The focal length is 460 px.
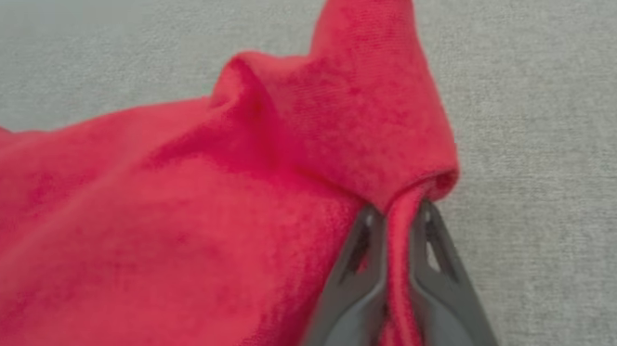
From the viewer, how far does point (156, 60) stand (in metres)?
0.287

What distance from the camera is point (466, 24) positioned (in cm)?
24.5

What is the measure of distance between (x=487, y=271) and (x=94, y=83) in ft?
0.797

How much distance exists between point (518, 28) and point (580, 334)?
0.548 ft

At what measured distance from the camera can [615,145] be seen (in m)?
0.170

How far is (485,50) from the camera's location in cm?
22.6

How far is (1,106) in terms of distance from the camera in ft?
0.957

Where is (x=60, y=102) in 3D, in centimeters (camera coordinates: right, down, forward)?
(-13.7, -3.9, 27.9)

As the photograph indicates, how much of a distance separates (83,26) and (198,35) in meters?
0.101

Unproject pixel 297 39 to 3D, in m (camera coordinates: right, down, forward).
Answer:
(-0.005, -0.077, 0.269)

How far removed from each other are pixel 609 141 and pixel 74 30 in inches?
13.51

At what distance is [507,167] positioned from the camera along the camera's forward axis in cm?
17.6

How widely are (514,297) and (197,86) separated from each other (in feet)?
0.625

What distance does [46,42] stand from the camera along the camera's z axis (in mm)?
341

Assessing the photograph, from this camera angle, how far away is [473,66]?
0.722ft

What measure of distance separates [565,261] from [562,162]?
0.044 m

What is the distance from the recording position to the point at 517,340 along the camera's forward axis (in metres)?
0.135

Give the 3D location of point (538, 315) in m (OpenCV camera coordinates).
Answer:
(0.074, 0.046, 0.138)
